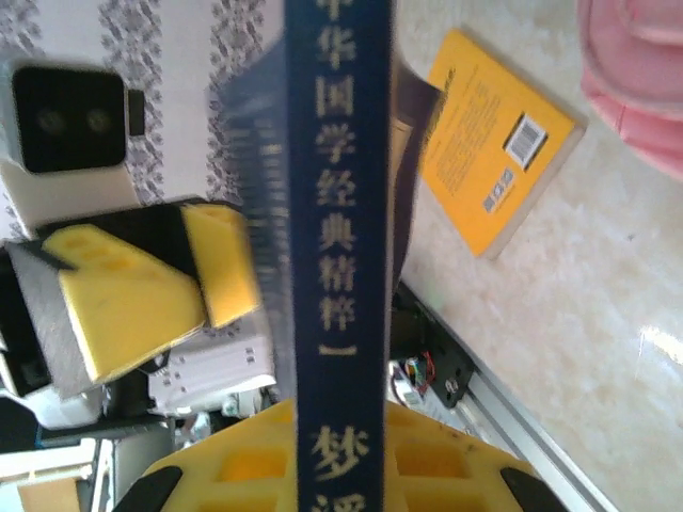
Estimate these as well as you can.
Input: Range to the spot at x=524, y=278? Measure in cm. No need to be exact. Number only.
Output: 37
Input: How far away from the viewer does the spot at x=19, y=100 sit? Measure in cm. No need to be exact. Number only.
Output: 15
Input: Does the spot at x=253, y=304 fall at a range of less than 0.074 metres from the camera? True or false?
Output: False
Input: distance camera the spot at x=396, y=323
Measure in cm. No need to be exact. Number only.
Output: 50
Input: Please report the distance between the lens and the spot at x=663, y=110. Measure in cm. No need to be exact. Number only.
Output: 18
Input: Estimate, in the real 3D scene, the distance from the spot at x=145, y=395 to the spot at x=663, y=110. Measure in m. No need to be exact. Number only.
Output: 0.51
